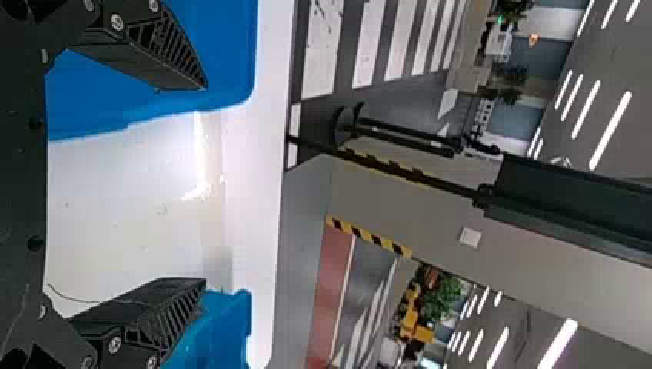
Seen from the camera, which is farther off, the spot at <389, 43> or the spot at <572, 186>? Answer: I think the spot at <389, 43>.
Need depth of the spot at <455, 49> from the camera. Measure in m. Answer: Close to 6.07 meters.
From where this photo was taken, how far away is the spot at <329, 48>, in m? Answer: 2.14 meters.
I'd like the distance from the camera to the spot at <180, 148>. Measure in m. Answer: Close to 0.43 meters.
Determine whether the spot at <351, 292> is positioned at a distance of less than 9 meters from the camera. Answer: Yes
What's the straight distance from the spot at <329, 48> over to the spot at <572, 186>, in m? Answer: That's roughly 1.54 meters.
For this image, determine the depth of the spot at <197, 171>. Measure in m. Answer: I'd say 0.46 meters.
